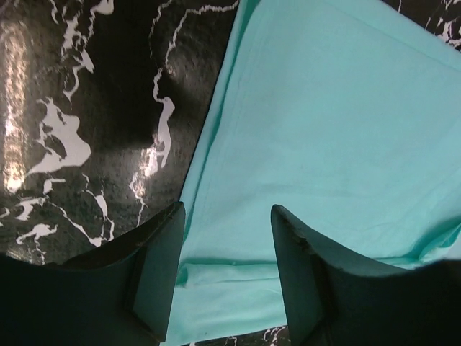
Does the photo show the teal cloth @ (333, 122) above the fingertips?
yes
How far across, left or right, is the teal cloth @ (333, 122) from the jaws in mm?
83 right
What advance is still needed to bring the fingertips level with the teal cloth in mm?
97
